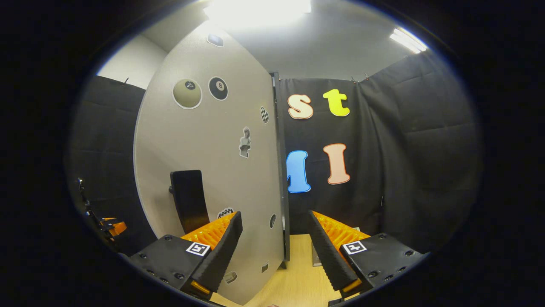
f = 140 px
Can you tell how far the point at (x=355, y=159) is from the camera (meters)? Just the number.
0.829
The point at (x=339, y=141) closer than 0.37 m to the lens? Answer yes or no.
No
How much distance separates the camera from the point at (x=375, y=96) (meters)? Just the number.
0.733
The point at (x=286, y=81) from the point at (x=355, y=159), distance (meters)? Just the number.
0.888
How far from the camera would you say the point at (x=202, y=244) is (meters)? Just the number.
0.068
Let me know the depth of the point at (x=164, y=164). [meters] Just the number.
0.117
